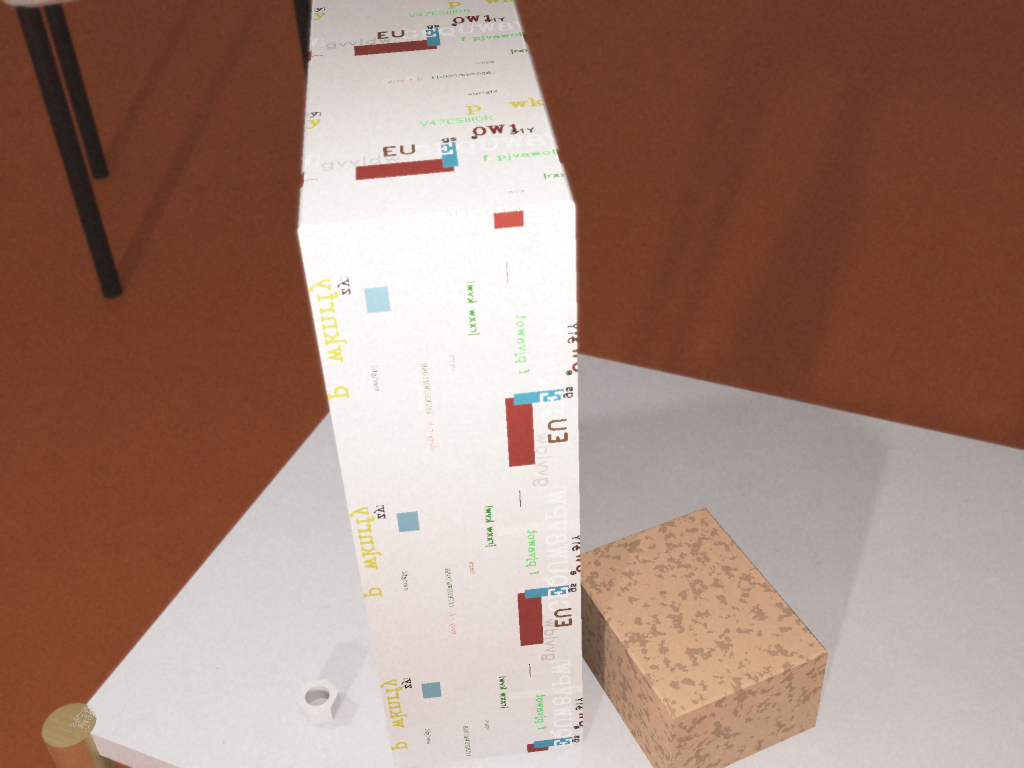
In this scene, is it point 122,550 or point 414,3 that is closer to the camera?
point 414,3

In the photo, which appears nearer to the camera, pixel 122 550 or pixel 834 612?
pixel 834 612

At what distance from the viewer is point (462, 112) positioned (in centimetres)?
31.4

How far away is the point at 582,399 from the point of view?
1.794 feet

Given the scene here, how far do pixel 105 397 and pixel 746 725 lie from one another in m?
1.34

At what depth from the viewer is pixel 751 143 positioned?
80.24 inches

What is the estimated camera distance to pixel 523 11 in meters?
2.54

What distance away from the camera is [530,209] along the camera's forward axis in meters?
0.28

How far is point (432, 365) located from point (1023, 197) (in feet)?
5.83

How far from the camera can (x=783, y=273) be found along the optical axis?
5.673ft

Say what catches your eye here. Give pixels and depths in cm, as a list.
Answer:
- nut (315, 693): 42.2 cm

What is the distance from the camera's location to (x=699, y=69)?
2.28m

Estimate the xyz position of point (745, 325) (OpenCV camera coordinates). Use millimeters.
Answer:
(314, -79, 1635)

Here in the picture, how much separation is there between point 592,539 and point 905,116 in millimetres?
1811

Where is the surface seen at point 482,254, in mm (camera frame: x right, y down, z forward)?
(-7, -30, 282)

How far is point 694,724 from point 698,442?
0.558 ft

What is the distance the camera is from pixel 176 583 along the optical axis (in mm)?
1314

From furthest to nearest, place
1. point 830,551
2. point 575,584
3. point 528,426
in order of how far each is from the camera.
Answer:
point 830,551, point 575,584, point 528,426
